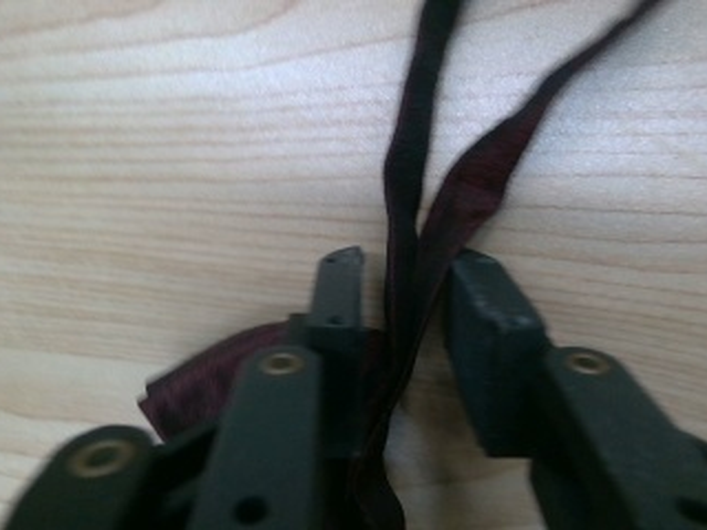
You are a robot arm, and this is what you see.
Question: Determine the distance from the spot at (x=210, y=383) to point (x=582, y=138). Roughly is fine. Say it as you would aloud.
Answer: four inches

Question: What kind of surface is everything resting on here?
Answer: It is a pale surface with a wood-grain pattern.

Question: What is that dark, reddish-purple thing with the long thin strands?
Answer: It is a piece of dark maroon fabric with narrow ribbon-like straps.

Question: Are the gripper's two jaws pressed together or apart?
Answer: The jaws are apart, with a gap between them.

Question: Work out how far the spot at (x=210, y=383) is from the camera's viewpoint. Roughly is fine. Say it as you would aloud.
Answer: four inches

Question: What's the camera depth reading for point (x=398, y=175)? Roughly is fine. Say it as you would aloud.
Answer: four inches

